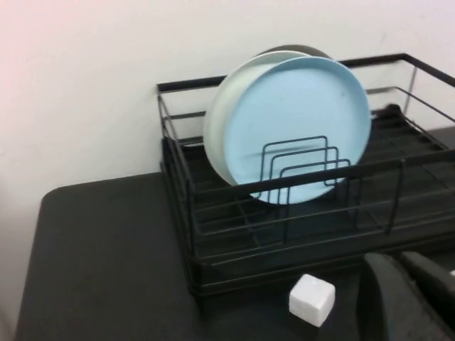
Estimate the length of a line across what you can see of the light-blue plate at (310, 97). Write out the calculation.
Physical size ~ 19.2 cm
Opposite edges: (225, 128), (368, 104)
Size in the image = sqrt((368 - 225)**2 + (128 - 104)**2) = 145 px
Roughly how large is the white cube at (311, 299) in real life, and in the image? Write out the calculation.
Physical size ~ 4.5 cm
Opposite edges: (301, 318), (322, 279)
Size in the image = sqrt((322 - 301)**2 + (318 - 279)**2) = 44 px
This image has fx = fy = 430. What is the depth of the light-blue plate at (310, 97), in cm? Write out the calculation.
Depth = focal length * physical size / size in the image = 430 * 19.2 / 145 = 56.9 cm
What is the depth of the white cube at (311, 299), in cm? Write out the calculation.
Depth = focal length * physical size / size in the image = 430 * 4.5 / 44 = 44.0 cm
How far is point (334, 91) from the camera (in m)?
0.57
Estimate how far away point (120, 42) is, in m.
0.61
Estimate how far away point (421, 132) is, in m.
0.73
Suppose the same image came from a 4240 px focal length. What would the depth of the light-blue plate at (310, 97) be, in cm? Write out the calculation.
Depth = focal length * physical size / size in the image = 4240 * 19.2 / 145 = 561.4 cm
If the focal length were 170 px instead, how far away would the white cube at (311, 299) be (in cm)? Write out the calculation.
Depth = focal length * physical size / size in the image = 170 * 4.5 / 44 = 17.4 cm
